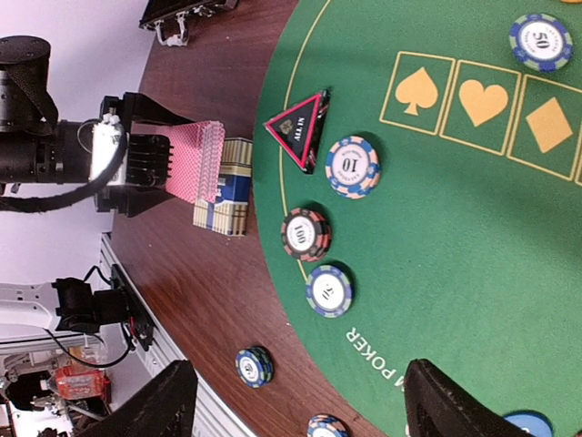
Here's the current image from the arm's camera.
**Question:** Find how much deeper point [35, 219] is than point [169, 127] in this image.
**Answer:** 0.216 meters

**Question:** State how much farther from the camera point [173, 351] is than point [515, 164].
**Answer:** 0.252 meters

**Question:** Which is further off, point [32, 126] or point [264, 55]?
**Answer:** Point [264, 55]

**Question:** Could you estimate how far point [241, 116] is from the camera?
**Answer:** 0.302 meters

